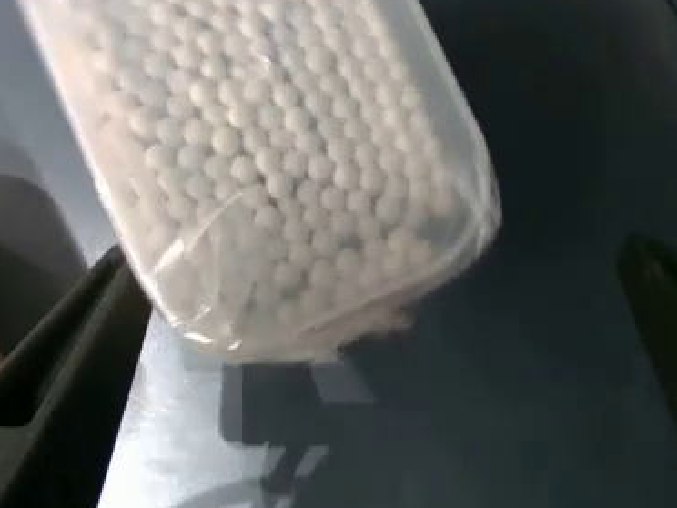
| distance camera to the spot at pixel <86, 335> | 93 mm |
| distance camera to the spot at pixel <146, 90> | 104 mm |
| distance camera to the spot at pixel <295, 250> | 104 mm |
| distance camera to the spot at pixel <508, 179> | 190 mm |
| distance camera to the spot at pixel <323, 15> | 111 mm |
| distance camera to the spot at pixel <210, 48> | 107 mm |
